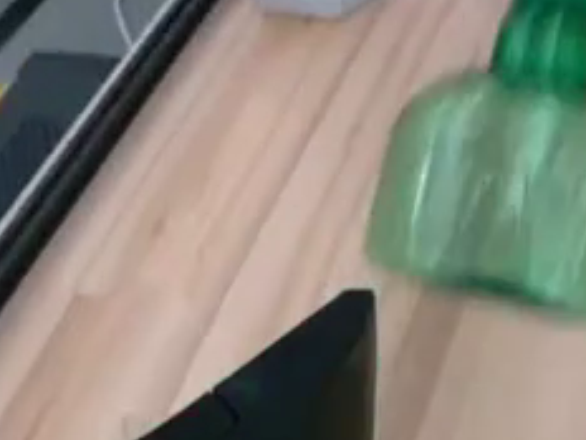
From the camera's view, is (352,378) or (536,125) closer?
(352,378)

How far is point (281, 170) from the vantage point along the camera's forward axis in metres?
0.58

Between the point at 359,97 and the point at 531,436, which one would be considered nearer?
the point at 531,436

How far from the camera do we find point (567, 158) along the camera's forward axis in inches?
8.41

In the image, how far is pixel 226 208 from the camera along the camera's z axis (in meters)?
0.57

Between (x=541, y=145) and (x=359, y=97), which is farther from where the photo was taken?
(x=359, y=97)

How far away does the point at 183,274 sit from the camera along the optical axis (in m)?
0.55

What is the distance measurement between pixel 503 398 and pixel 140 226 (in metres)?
0.27

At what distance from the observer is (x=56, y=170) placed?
593 mm

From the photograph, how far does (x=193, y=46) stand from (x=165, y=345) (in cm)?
26.1

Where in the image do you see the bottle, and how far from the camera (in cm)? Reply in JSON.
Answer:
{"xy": [516, 185], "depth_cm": 21.5}

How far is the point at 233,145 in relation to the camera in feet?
1.98

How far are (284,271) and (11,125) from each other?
445mm

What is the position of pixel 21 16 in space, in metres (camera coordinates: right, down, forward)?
(-0.629, -0.483, 2.040)

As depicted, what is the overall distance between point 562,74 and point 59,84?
0.74 meters

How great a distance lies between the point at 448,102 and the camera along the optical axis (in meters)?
0.23

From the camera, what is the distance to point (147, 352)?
52.0cm

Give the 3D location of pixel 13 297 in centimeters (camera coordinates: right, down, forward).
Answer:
(-17.4, 4.8, 55.8)
